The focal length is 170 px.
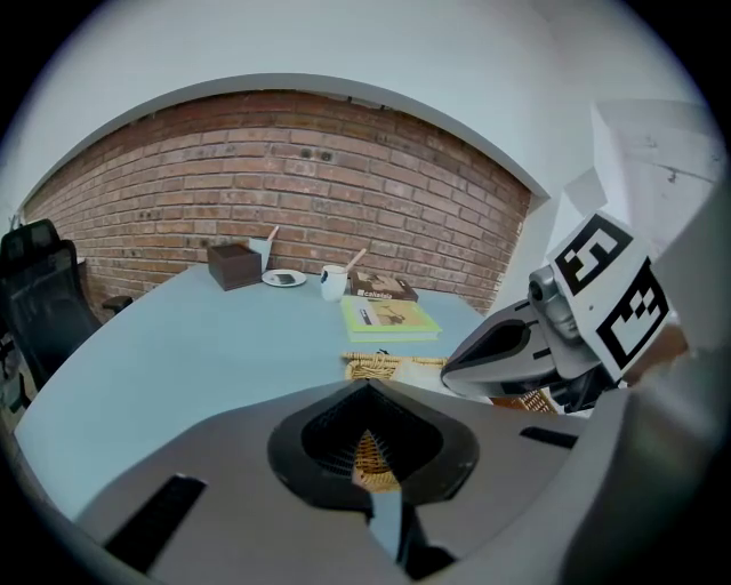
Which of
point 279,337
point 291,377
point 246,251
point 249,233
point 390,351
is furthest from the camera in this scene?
point 249,233

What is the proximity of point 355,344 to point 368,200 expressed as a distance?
518mm

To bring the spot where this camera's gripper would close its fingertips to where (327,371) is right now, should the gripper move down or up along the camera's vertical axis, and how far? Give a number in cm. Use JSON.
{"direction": "down", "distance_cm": 8.3}

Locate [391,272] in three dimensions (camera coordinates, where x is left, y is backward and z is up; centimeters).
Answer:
(-10.7, -74.6, 9.4)

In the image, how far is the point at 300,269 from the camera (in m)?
0.665

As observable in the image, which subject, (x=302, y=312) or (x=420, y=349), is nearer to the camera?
(x=420, y=349)

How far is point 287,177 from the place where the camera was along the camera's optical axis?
20.10 inches

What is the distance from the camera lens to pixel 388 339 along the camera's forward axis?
1.288 ft

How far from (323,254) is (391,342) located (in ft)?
1.443

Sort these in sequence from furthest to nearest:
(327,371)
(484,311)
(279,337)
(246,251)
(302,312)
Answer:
(484,311) → (246,251) → (302,312) → (279,337) → (327,371)

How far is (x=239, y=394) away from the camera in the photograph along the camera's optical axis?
0.198m

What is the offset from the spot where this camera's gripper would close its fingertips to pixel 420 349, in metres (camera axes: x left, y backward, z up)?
(-0.121, -0.281, -0.078)

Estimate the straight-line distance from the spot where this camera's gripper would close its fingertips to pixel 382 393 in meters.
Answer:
0.021

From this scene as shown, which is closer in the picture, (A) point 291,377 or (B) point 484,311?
(A) point 291,377

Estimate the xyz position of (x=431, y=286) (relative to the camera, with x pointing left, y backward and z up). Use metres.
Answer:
(-0.316, -0.816, 0.038)

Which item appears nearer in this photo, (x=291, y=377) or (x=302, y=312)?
(x=291, y=377)

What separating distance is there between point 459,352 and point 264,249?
24.96 inches

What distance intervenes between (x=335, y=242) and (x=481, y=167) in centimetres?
74.6

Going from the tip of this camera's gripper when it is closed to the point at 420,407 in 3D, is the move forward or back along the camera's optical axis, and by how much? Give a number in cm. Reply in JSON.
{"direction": "back", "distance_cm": 4.0}

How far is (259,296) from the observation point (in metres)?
0.450

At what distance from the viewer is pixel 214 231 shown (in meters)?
0.526

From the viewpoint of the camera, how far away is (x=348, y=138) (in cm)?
48.7

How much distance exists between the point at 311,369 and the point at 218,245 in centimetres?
65.4

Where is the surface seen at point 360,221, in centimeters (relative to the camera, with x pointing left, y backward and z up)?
(2.4, -62.8, 27.9)

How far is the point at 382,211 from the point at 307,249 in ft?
1.058

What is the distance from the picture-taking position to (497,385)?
0.103m

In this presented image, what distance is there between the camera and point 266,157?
1.515 ft
